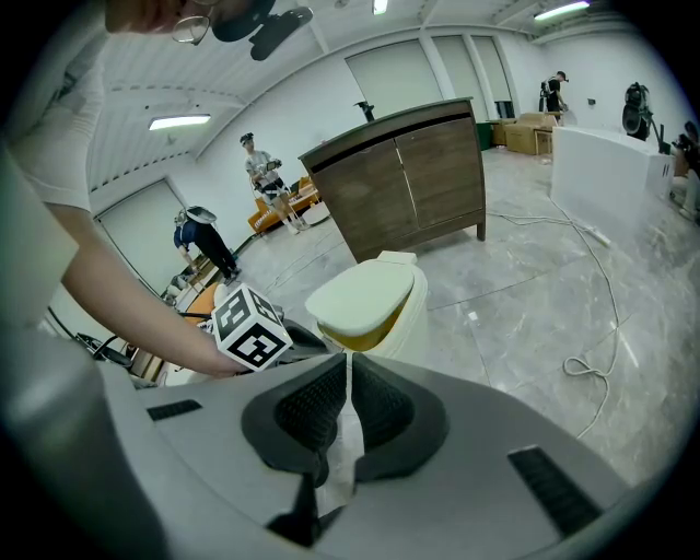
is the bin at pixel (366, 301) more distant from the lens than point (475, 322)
no
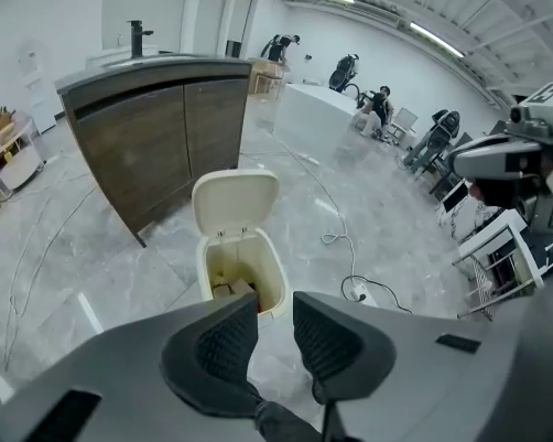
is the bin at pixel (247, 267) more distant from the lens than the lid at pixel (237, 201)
yes
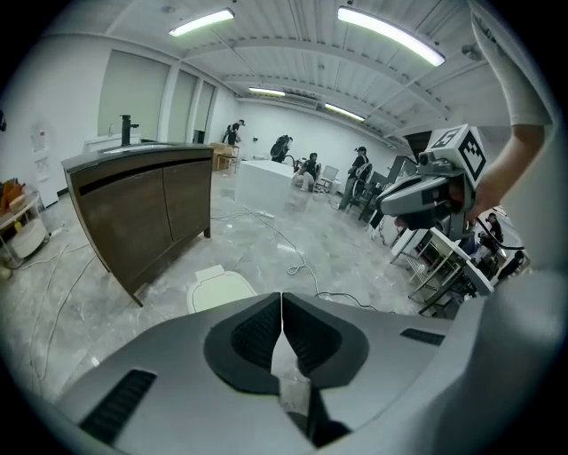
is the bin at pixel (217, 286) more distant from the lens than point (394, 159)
no
